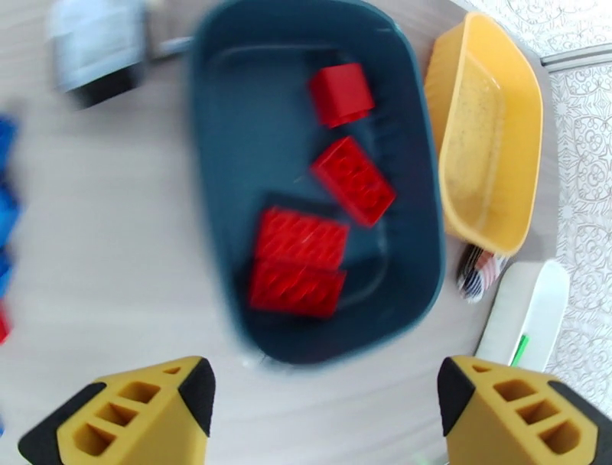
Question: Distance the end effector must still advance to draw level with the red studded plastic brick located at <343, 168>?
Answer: 0.174 m

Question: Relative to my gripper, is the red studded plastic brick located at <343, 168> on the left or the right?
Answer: right

